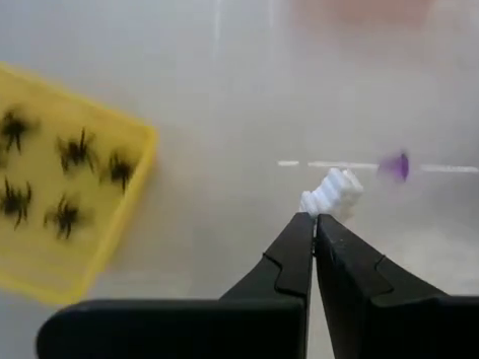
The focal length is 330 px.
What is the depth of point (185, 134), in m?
0.254
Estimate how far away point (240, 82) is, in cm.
26.3
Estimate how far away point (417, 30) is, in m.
0.285
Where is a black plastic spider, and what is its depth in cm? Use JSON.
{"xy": [120, 169], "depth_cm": 24.2}
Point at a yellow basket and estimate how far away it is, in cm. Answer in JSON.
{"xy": [41, 260], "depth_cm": 21.6}
